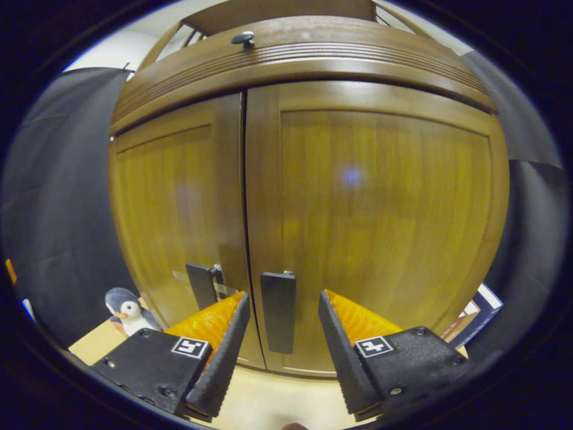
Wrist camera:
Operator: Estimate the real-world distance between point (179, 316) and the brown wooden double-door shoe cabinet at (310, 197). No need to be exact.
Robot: It comes to 13 in.
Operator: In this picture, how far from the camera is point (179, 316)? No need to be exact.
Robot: It's about 11 in away.
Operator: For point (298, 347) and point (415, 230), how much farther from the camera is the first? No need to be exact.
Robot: Point (298, 347) is 3 in farther back.
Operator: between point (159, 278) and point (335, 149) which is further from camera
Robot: Point (159, 278) is further away.
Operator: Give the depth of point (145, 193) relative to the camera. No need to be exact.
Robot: Point (145, 193) sits about 8 in away.
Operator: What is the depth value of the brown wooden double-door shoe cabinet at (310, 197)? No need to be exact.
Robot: The brown wooden double-door shoe cabinet at (310, 197) sits about 6 in away.
